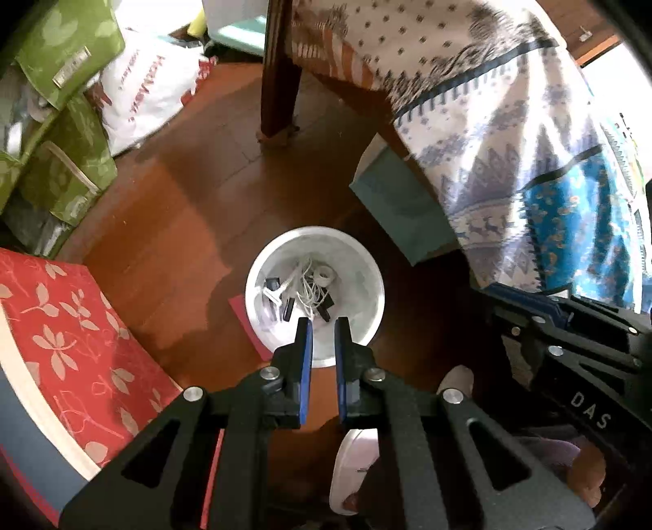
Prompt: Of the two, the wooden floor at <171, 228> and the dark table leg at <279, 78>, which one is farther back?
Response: the wooden floor

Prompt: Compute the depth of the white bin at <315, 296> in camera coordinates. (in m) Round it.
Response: approx. 0.47 metres

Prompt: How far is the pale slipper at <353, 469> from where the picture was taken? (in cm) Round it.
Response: approx. 35 centimetres

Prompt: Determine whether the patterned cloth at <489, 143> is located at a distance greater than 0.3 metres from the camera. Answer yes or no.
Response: no

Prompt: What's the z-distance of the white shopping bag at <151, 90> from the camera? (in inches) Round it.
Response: approx. 14 inches

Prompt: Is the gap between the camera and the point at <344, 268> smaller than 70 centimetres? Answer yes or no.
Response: yes

